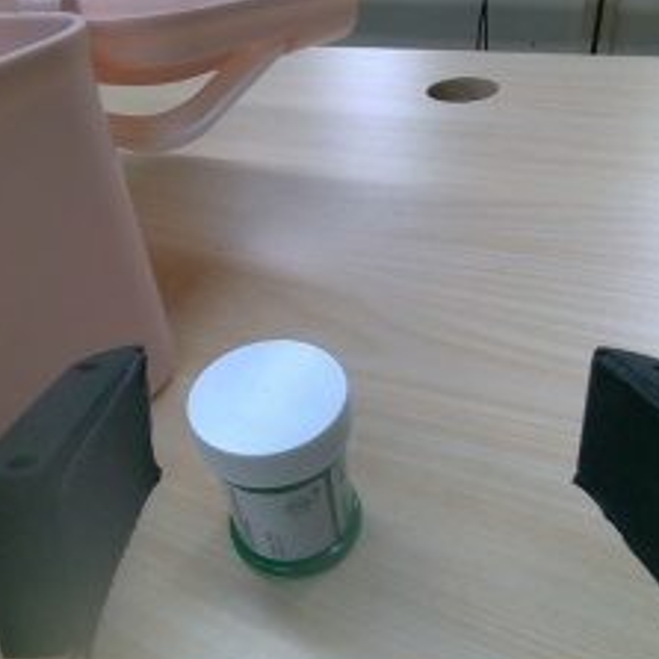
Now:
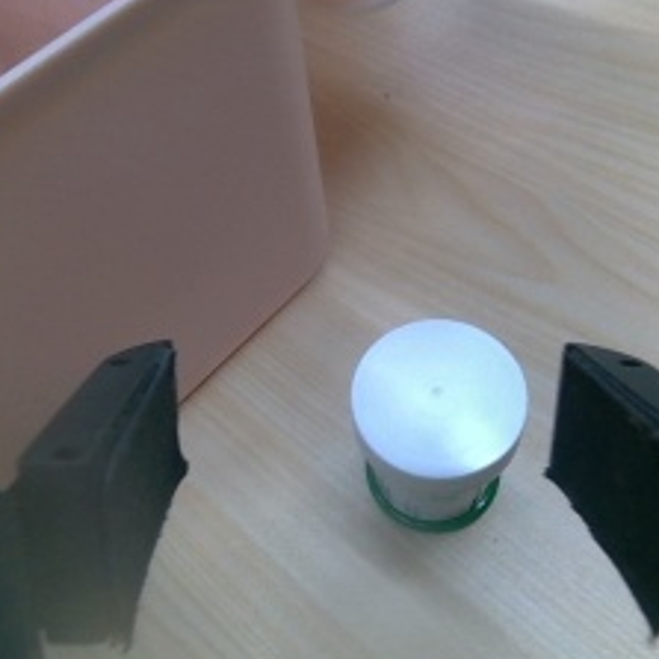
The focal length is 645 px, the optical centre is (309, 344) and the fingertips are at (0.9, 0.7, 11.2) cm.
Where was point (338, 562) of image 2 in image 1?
[207, 625]
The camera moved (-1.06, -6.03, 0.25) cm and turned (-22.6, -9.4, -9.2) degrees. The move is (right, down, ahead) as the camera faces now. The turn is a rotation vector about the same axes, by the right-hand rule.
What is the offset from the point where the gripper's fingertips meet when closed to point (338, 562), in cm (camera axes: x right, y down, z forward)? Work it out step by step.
Same point in image 1: (207, 625)
Lens distortion: small
Corrected for the turn = (207, 625) rotated by (22.6, 9.4, 9.2) degrees = (298, 344)
Parallax in y = 344 - 562 = -218 px
Pixels from centre = 344 - 344 = 0 px
Depth = (focal length × move down - pixels from centre × move ahead) / parallax = (645 × (-6.03) - 0 × 0.25) / (-218) = (-3889.35 - 0) / (-218) = -3889.35 / (-218) = 17.8 cm
Right of the camera = (x - centre x) × depth / focal length = (338 - 309) × 17.8 / 645 = 0.8 cm
Down from the camera = (y - centre y) × depth / focal length = (562 - 344) × 17.8 / 645 = 6.0 cm
From the fingertips = (right, down, depth) - fingertips = (0.8, 6.0, 17.8) - (0.9, 0.7, 11.2) = (-0.1, 5.3, 6.6) cm
Between the fingers? no
